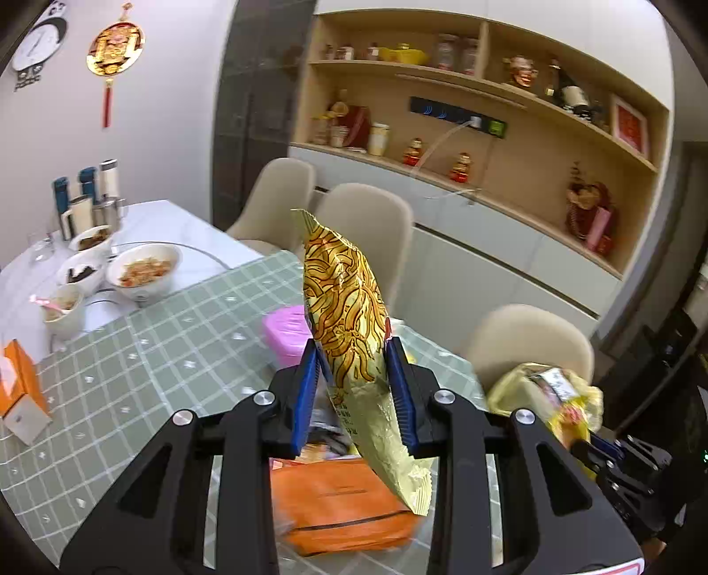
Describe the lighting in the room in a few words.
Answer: Bright, even indoor lighting
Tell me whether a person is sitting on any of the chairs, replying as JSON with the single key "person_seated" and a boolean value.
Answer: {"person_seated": false}
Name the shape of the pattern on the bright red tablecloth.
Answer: The tablecloth is grey-green rather than bright red, and it has a grid pattern of squares.
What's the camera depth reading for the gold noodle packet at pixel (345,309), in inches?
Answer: 4.4 inches
